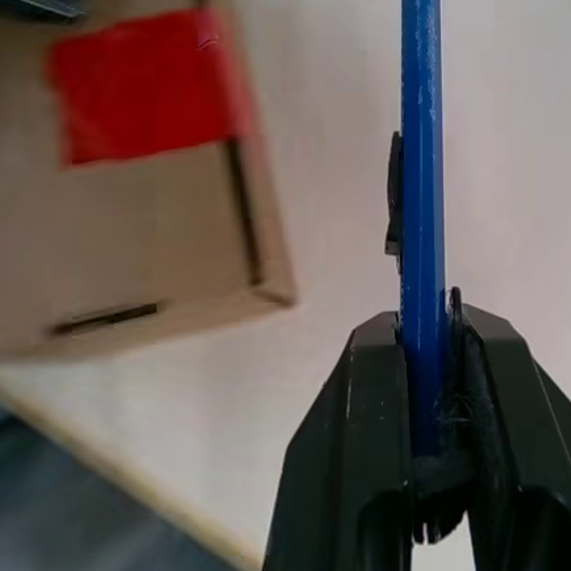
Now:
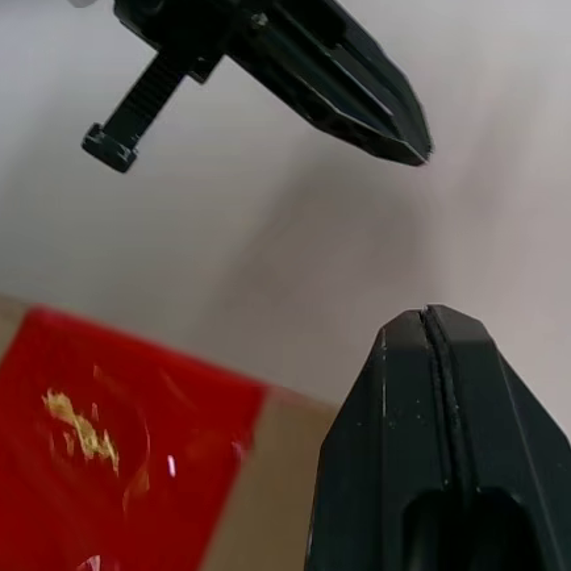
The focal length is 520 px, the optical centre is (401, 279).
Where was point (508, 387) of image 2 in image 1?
on the gripper
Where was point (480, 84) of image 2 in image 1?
out of view
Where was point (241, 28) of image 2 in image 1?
out of view
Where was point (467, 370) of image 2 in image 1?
on the gripper
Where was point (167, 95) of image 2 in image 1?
out of view
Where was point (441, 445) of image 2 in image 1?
on the gripper
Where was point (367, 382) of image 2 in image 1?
on the gripper
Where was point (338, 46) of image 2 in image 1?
out of view
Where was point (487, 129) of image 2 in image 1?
out of view
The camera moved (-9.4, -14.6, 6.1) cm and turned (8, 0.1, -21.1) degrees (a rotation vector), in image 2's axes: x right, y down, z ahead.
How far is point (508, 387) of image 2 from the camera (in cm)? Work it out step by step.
Match in image 1: it moves with the camera, so can't triangulate
Estimated depth ~ 6.9 cm
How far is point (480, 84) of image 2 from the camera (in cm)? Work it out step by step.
Match in image 1: out of view, so can't triangulate
Estimated depth ~ 21.5 cm
